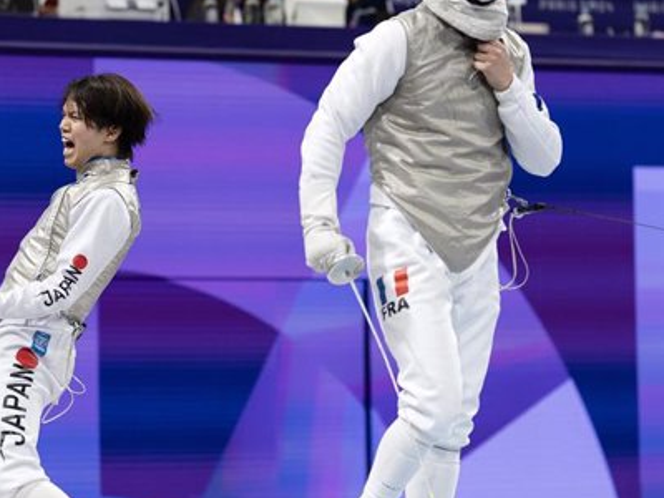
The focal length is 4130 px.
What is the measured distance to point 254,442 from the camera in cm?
1313

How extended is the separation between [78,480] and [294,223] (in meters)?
1.23

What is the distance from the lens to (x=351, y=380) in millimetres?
13324

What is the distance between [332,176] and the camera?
892 cm

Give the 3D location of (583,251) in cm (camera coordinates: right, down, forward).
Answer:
(84, 1, 1383)

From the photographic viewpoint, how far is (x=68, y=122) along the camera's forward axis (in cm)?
990

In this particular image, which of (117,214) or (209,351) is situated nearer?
(117,214)

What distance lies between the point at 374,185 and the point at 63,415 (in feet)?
12.0

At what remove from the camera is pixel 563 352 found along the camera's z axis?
13.7 metres

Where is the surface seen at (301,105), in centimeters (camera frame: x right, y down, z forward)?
(-10, -47, 1337)

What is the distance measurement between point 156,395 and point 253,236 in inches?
25.3

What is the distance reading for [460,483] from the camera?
13385 millimetres

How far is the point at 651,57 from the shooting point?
557 inches

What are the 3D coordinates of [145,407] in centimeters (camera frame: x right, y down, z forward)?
(-58, 50, 1290)

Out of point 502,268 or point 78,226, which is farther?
point 502,268

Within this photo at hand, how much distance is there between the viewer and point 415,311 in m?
8.74

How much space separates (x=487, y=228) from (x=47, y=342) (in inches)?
46.5

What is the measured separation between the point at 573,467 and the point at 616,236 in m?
0.82

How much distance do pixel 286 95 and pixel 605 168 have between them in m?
1.24

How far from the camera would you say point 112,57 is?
13005mm

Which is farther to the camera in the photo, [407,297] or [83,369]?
[83,369]
